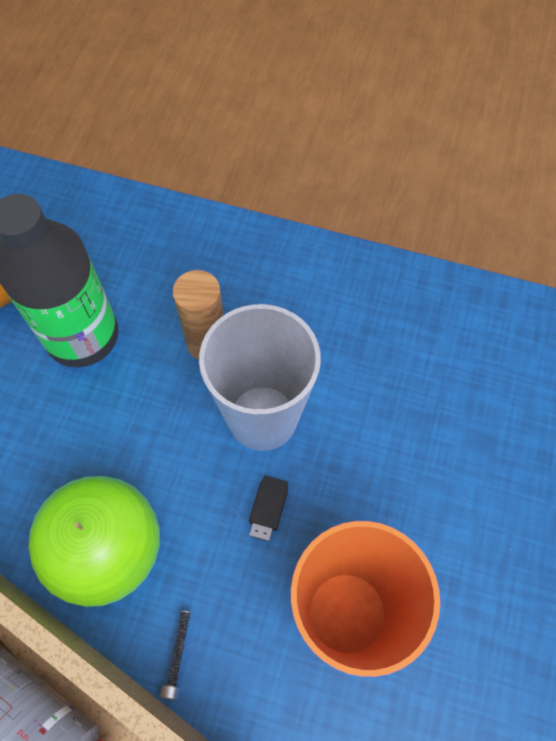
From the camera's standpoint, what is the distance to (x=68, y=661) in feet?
1.28

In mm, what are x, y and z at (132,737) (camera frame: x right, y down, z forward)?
(-91, 229, 439)

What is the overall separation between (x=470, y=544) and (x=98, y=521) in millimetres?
254

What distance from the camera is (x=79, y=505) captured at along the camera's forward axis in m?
0.43

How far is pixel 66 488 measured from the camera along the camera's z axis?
0.44m

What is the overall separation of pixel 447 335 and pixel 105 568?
1.023 feet

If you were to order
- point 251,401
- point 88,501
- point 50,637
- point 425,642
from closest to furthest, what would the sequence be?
point 425,642, point 50,637, point 88,501, point 251,401

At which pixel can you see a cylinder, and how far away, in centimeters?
(197,307), 47.5 centimeters

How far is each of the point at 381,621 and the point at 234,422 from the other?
16.6 cm

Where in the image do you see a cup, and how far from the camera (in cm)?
[260, 372], 51.5 cm

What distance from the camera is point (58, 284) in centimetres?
44.6

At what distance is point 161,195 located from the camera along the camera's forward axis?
2.010ft

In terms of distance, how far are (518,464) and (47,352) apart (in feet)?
1.20

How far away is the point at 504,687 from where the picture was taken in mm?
454

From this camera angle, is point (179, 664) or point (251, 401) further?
point (251, 401)

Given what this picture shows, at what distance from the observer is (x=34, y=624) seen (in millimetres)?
398

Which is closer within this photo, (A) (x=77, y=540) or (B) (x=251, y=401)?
(A) (x=77, y=540)

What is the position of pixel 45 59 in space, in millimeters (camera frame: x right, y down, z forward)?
(-505, -675, 1524)

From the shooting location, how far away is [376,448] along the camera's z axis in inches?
20.45
